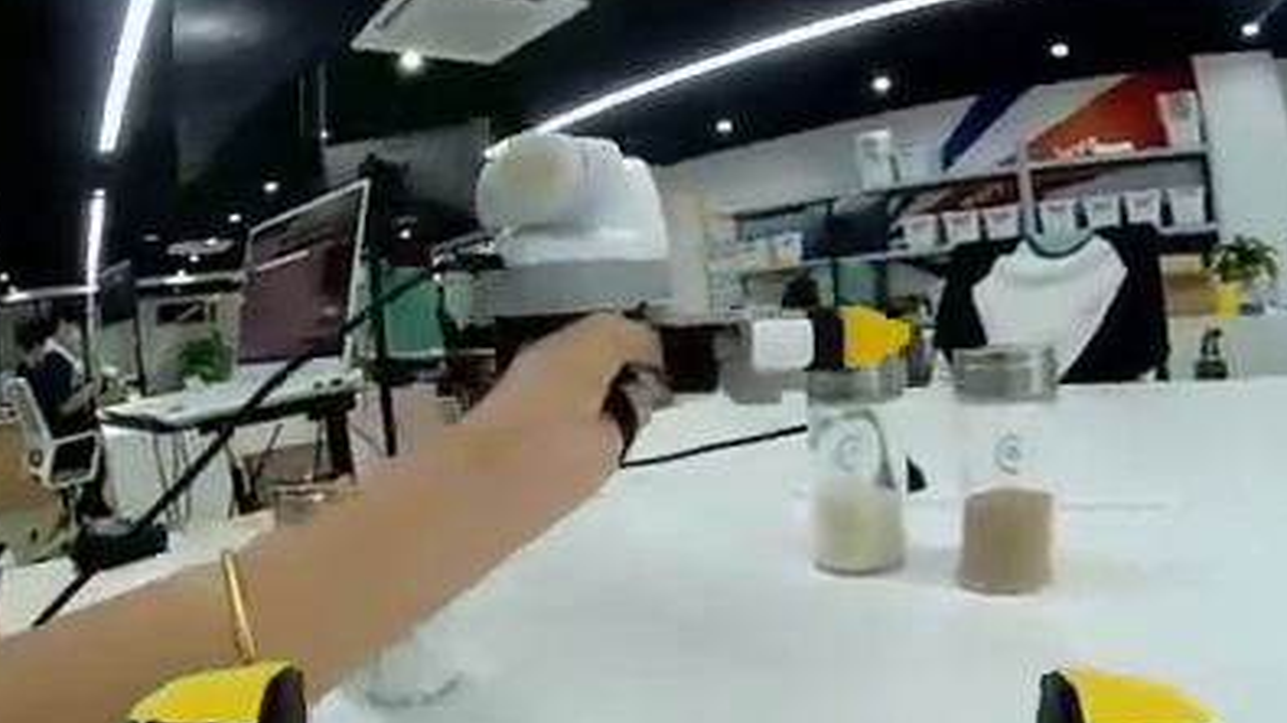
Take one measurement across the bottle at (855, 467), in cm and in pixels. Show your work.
Physical size ≈ 4.9 cm
Edge pixels: (812, 467), (900, 467)
Apparent size = 900 - 812 = 88 px
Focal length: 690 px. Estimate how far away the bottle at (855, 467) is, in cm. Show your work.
Distance = focal length * physical size / apparent size = 690 * 4.9 / 88 = 38.4 cm
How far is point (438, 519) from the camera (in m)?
0.21
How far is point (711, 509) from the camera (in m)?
0.54
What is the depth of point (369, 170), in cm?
195.4
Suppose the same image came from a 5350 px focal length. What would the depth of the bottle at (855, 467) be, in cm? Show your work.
Distance = focal length * physical size / apparent size = 5350 * 4.9 / 88 = 297.9 cm
